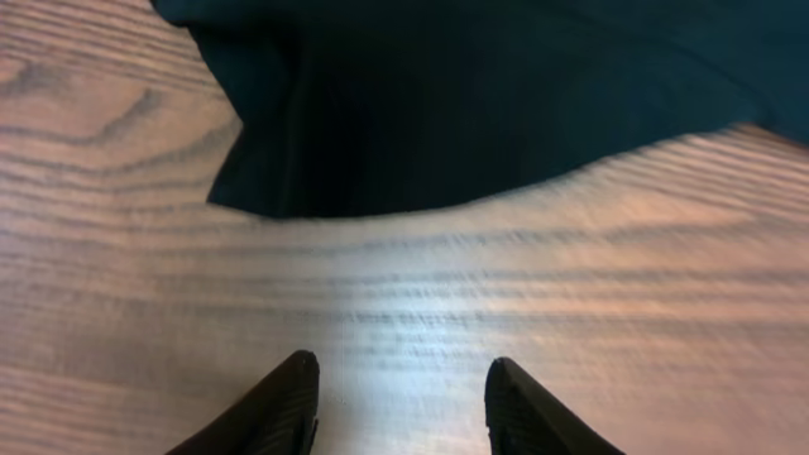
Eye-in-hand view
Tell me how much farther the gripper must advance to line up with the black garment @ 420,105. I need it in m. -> 0.07 m.
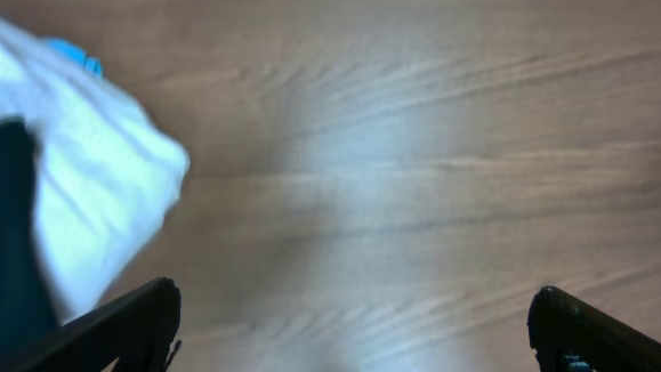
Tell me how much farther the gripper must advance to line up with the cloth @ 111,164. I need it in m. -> 0.21 m.
